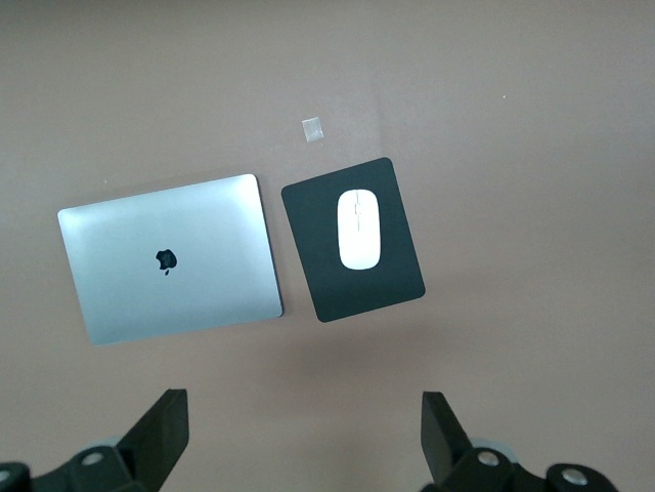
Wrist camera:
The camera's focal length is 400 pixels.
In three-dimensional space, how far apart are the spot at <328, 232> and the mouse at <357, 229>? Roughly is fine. ~4 centimeters
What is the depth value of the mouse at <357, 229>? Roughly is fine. The camera is 57 centimeters from the mouse at <357, 229>.
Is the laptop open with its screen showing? No, the laptop's lid is closed.
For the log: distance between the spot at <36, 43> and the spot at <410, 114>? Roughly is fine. I'd say 54 centimeters.
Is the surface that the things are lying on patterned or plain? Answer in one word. Plain
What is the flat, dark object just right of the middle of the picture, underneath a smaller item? A mouse pad
